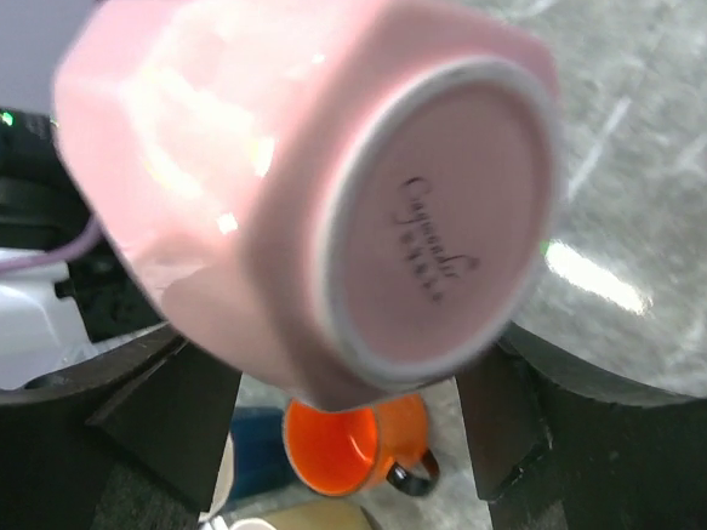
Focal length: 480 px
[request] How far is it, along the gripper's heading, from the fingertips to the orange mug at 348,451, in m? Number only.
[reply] 0.032
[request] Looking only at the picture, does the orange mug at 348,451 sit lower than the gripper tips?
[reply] yep
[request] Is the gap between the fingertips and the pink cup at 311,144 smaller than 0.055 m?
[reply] nope
